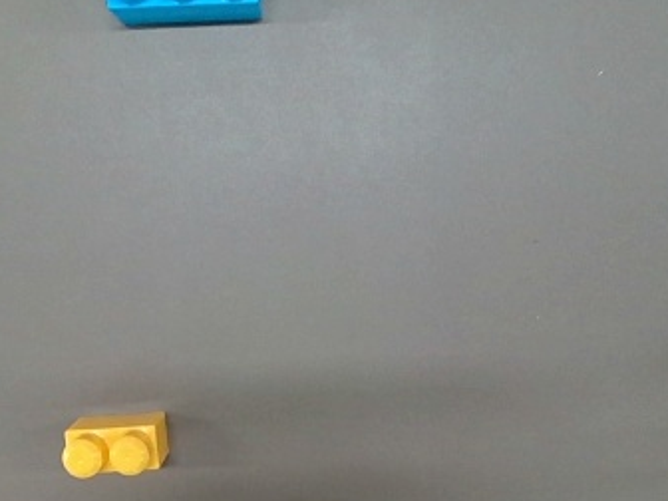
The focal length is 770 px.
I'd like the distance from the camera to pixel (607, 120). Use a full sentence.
In this image, the depth of pixel (607, 120) is roughly 21 in.

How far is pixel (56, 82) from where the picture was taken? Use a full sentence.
The distance between the camera and pixel (56, 82) comes out to 21 in.

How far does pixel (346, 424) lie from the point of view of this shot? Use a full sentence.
From the viewpoint of this photo, pixel (346, 424) is 21 in away.

